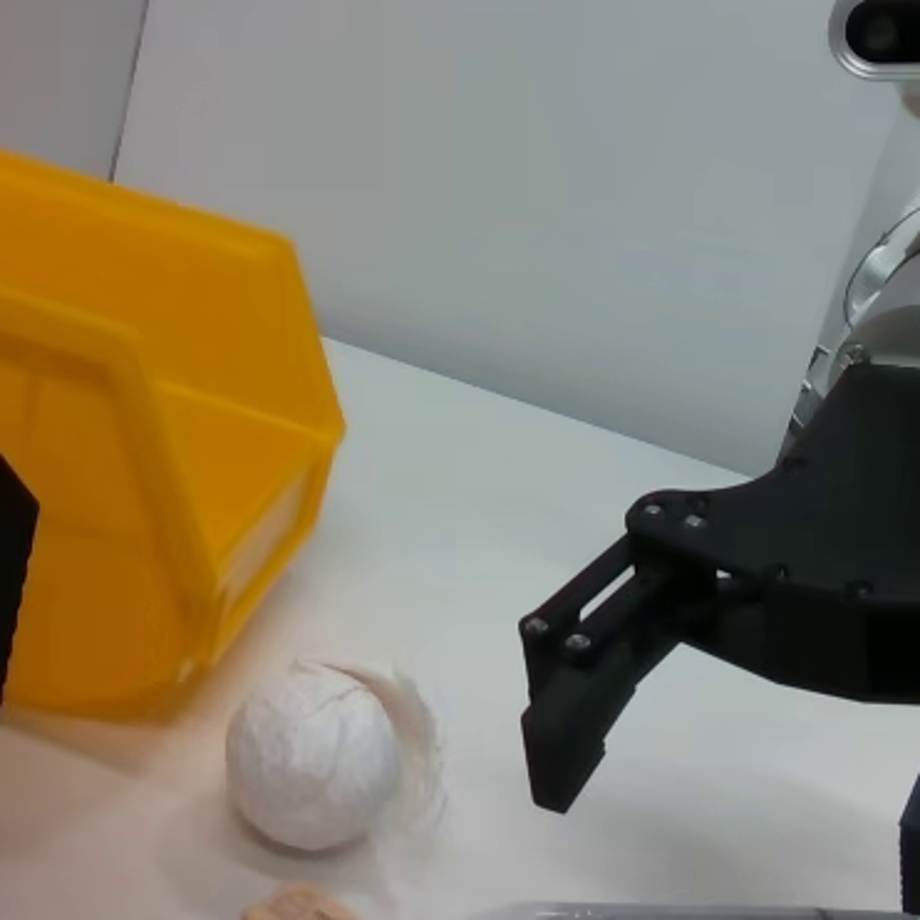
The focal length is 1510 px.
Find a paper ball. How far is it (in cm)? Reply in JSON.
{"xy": [311, 745], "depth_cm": 37.8}
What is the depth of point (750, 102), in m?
0.782
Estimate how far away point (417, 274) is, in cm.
83.1
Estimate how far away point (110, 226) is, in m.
0.505
